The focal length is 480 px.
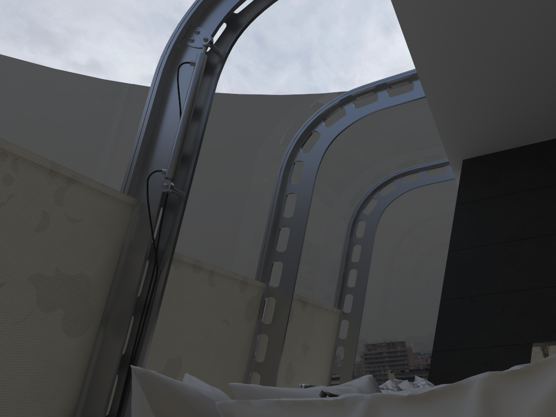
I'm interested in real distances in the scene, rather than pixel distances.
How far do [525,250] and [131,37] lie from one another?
358 centimetres

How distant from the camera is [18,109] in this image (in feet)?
6.75

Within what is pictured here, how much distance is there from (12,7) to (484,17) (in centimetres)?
248

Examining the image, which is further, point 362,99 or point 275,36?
point 362,99

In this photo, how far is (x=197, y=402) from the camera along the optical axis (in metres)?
0.90

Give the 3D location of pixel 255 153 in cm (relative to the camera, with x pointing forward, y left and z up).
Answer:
(377, 18, 43)

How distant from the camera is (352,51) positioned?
3594 millimetres

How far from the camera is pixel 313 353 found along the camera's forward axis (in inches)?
193

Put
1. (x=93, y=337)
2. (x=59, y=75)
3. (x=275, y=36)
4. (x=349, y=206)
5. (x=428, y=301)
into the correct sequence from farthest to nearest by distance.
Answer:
(x=349, y=206) > (x=428, y=301) > (x=275, y=36) > (x=93, y=337) > (x=59, y=75)

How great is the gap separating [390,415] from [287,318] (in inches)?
125

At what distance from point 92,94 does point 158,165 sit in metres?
0.49

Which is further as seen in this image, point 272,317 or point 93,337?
point 272,317

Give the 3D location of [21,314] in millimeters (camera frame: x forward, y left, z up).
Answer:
(2063, 1099, -455)

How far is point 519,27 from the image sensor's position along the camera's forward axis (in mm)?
2938

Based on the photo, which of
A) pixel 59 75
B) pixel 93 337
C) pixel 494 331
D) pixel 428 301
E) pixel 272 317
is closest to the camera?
pixel 59 75

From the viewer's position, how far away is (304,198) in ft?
13.2

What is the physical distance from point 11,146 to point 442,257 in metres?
4.46

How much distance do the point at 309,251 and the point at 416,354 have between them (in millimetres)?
1627

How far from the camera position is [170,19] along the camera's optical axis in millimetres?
2740

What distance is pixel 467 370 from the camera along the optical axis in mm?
4109

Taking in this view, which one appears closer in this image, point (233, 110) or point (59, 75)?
point (59, 75)

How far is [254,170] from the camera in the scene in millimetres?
3781

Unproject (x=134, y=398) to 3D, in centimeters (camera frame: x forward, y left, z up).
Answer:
(84, 25, -33)
